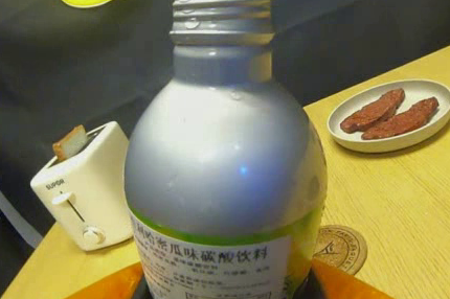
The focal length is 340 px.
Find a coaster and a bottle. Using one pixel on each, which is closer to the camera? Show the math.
Coaster: pixel (342, 250), depth ≈ 30.2 cm
Bottle: pixel (226, 161), depth ≈ 8.2 cm
Depths: 8.2 < 30.2
Closer: bottle
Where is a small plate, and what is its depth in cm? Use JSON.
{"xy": [422, 88], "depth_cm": 50.1}
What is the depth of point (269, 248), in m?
0.09
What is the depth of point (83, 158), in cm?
42.6
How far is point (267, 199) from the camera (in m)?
0.08
